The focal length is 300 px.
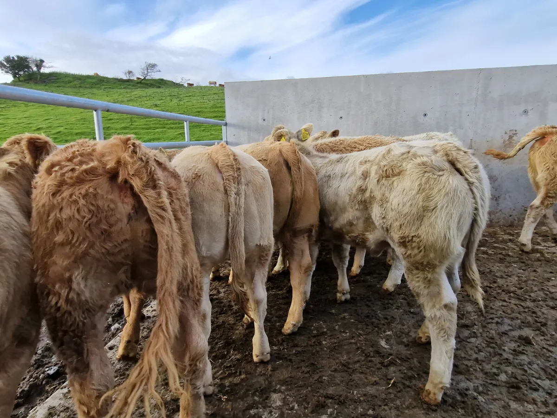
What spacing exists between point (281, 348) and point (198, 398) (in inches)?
40.3

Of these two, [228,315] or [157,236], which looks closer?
[157,236]

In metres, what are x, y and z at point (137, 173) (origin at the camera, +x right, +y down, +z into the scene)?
(-0.63, -0.16, 1.32)

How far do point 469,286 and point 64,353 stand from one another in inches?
107

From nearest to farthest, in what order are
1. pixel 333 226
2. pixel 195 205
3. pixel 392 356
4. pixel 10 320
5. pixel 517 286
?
pixel 10 320 → pixel 195 205 → pixel 392 356 → pixel 333 226 → pixel 517 286

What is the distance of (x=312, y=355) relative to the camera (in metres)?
2.59

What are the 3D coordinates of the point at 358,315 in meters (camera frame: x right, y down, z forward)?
(0.86, 1.15, 3.19)

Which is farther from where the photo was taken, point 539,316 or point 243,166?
point 539,316

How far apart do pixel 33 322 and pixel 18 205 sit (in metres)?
0.55

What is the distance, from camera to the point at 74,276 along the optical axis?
1.26 metres

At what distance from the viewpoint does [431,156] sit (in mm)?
2352

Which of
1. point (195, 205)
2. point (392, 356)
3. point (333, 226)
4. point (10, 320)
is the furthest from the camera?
point (333, 226)

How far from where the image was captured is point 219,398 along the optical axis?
214 cm

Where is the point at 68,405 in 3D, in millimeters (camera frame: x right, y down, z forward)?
(-1429, 1332, 2012)

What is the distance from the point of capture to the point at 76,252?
1.26 meters

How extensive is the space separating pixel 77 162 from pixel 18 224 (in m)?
0.36

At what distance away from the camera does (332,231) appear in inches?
125

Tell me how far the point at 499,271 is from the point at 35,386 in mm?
5341

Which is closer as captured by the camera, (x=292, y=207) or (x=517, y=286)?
(x=292, y=207)

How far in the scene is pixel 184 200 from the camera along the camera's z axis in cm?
159

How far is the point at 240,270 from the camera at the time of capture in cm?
200

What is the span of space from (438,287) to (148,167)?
212 centimetres

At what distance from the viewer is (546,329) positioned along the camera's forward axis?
9.62 ft
